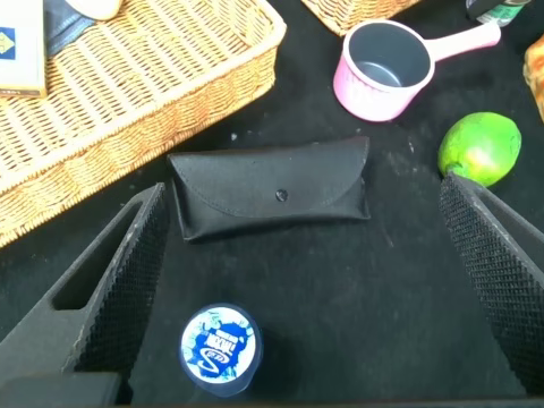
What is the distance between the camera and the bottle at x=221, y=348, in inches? 8.0 inches
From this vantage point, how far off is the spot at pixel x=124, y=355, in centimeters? 8.5 centimeters
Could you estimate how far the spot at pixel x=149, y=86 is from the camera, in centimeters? 35.0 centimeters
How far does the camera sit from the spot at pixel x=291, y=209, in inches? 11.8 inches
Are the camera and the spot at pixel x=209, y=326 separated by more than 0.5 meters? no
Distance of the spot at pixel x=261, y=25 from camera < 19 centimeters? no
